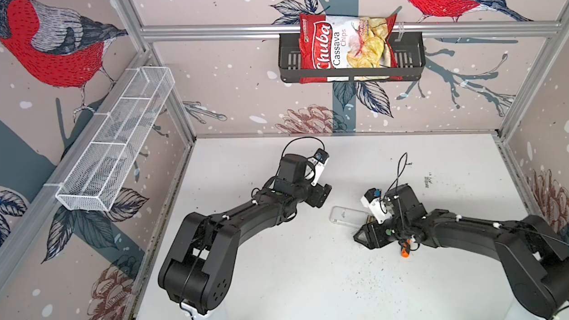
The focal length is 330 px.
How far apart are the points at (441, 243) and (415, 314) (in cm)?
28.0
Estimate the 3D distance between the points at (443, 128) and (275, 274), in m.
0.815
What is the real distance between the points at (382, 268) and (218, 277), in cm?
53.4
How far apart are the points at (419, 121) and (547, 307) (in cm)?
86.8
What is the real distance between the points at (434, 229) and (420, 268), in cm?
28.5
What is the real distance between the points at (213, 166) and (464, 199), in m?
0.852
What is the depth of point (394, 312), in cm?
83.6
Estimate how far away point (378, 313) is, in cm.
83.3
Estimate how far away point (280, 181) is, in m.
0.757
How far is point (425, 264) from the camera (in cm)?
91.2
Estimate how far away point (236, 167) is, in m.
1.153
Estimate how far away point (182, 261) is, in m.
0.496
